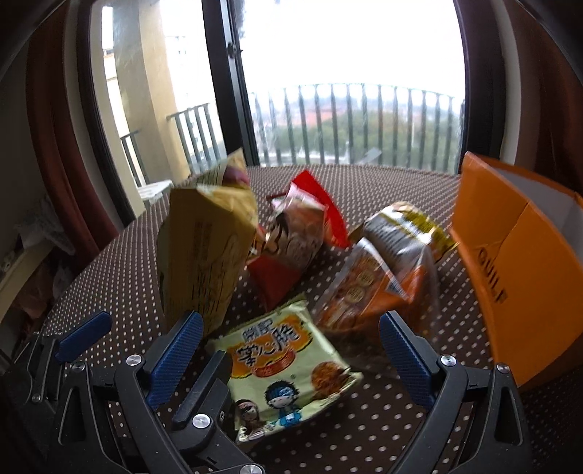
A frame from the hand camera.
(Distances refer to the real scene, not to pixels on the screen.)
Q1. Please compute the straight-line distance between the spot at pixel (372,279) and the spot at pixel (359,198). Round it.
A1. 23cm

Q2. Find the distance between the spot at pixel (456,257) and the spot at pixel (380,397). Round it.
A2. 20cm

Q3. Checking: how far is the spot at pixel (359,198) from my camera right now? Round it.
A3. 36cm

